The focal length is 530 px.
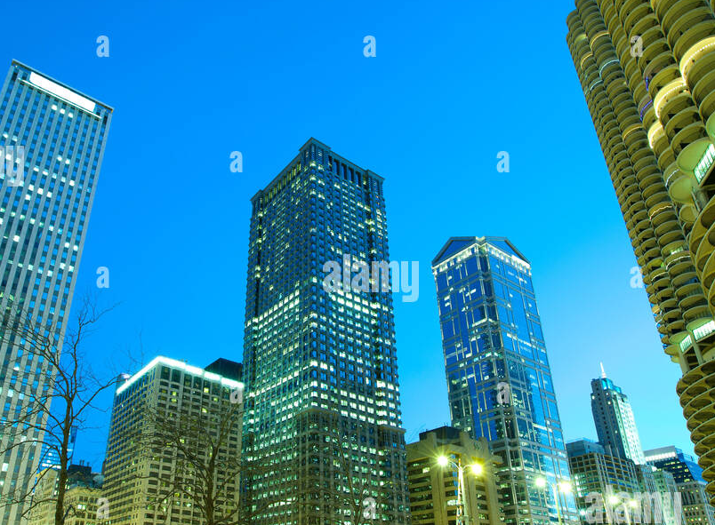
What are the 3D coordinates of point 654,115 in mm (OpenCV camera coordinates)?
(41271, -19780, 74475)

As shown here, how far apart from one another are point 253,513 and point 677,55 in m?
71.0

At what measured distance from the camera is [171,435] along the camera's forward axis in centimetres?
2538

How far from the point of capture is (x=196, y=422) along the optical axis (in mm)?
27937

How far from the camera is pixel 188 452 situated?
23.8m

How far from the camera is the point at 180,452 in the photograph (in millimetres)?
26066

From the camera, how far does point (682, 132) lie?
63.5 metres

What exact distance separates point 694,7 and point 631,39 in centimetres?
825

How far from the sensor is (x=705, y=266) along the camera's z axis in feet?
187

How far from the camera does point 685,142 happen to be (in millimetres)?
64000

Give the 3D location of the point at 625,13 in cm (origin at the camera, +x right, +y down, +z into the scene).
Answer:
(3899, -3545, 7981)

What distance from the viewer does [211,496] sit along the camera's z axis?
74.8ft

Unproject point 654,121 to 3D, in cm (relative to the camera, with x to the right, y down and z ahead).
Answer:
(4141, -1911, 7465)

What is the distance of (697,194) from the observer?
6206 cm
